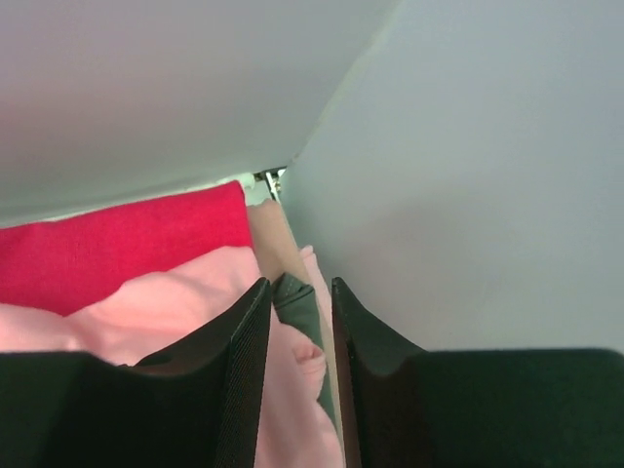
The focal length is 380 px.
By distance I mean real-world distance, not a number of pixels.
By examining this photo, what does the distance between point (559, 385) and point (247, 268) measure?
0.161 metres

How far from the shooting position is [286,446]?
162mm

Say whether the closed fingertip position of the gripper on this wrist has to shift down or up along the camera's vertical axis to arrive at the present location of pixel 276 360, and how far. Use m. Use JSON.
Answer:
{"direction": "down", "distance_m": 0.035}

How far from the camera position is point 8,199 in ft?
0.695

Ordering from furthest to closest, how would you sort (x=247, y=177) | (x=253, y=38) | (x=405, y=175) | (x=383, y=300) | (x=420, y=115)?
(x=247, y=177) → (x=383, y=300) → (x=405, y=175) → (x=420, y=115) → (x=253, y=38)

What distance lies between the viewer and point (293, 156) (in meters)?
0.310

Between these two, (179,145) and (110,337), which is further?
(179,145)

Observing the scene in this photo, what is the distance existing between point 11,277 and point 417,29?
219mm

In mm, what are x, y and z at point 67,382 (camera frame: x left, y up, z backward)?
(23, -14, -36)

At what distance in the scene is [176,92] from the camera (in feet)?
0.608

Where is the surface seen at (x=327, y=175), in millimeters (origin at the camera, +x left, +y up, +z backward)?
(-9, 44, -283)

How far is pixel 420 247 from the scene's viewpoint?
21.8 cm

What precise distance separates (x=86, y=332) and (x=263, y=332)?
0.077 meters

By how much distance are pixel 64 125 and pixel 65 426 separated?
0.183m

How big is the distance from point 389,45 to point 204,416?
0.641 ft

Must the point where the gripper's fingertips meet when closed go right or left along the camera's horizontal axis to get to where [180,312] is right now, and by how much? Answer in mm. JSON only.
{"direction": "left", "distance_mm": 51}

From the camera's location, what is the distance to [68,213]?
25.0cm

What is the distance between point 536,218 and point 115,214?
0.194 meters

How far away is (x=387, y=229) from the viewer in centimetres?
24.0

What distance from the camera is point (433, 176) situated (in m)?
0.197

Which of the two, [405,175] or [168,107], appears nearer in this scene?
[168,107]

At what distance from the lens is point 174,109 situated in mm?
197

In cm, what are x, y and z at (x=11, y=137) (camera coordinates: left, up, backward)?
(13.7, 4.4, -17.1)

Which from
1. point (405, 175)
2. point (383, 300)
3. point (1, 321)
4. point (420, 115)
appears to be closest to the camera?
point (1, 321)

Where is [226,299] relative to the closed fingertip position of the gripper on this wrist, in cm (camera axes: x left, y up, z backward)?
(3.4, -0.9, -2.5)

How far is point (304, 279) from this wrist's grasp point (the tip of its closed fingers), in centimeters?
7.4

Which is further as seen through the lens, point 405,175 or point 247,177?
point 247,177
